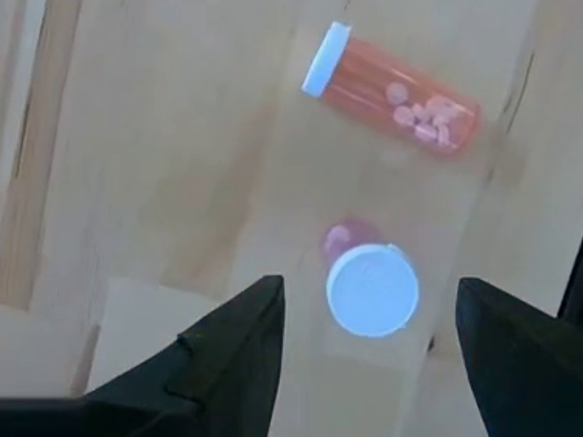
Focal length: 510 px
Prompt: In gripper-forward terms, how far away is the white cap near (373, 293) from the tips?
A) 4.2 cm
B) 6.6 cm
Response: A) 4.2 cm

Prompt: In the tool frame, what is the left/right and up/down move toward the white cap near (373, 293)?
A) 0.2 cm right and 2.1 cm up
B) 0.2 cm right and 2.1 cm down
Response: B) 0.2 cm right and 2.1 cm down

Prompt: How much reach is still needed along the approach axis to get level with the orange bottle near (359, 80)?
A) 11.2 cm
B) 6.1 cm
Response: A) 11.2 cm

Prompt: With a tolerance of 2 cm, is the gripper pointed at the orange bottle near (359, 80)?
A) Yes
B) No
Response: B) No

